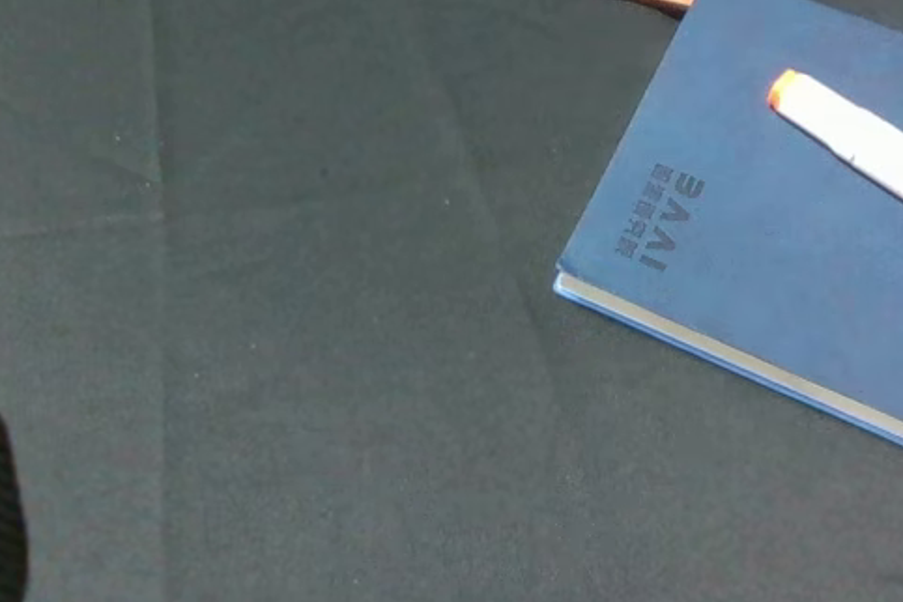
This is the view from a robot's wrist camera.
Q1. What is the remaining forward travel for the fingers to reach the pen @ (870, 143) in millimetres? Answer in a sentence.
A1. That'd be 263 millimeters.

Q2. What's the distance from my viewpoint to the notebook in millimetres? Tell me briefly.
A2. Estimated at 382 millimeters.

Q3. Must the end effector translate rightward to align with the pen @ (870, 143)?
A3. Yes

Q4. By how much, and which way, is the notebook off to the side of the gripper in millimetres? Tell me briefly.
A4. Around 93 millimeters right.

